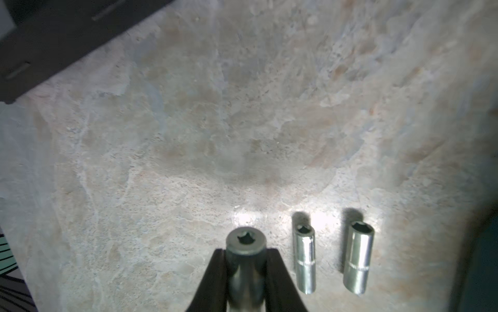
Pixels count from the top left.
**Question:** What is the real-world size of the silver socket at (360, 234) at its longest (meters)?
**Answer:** 0.049m

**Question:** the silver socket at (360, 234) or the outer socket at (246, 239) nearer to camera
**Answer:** The outer socket

